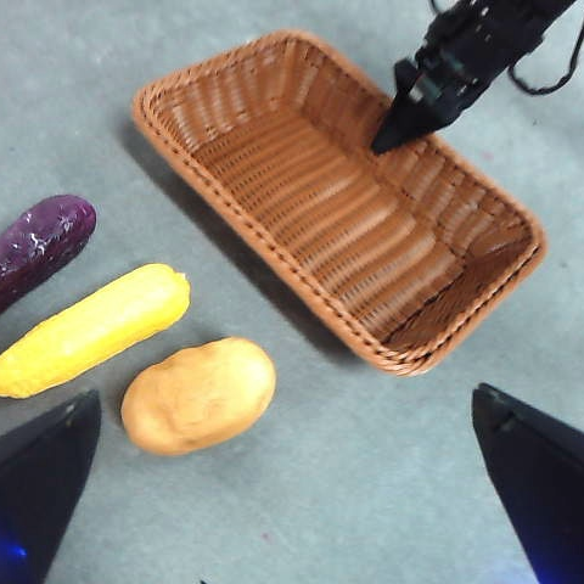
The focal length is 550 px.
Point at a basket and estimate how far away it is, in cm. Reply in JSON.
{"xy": [316, 207], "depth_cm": 46.8}
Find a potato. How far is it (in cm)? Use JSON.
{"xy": [197, 394], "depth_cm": 31.3}
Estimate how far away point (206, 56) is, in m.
0.549
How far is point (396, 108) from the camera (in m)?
0.441
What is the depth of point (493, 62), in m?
0.387
